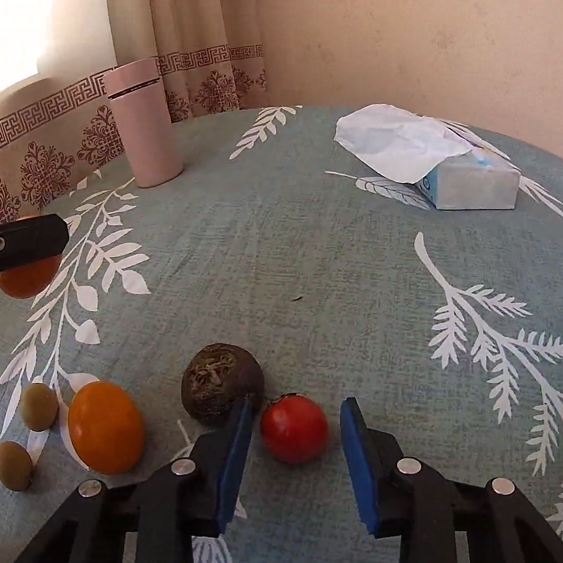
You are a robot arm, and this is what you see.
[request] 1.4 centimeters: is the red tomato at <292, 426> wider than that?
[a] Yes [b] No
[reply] [a] Yes
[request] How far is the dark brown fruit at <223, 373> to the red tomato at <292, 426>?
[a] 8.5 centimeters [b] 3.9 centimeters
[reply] [b] 3.9 centimeters
